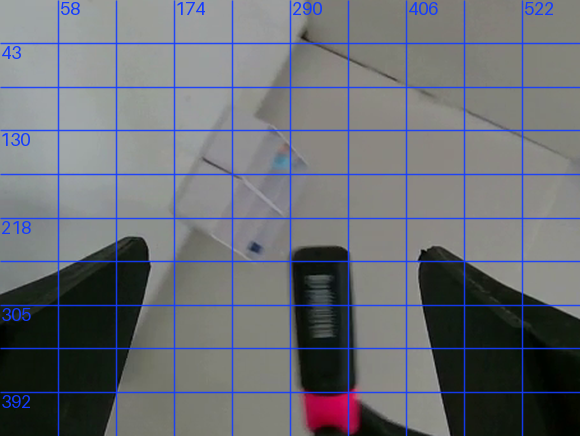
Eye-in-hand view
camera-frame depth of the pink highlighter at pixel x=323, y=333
219mm
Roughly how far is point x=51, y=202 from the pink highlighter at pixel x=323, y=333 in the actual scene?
331mm
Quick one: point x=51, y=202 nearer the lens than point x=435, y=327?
No
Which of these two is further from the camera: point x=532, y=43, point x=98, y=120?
Point x=532, y=43
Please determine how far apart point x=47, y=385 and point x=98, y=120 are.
402mm
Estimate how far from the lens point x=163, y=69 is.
518mm
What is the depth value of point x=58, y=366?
98mm
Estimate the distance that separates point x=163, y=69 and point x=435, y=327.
461mm
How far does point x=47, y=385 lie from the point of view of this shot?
95mm
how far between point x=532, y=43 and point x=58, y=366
712mm
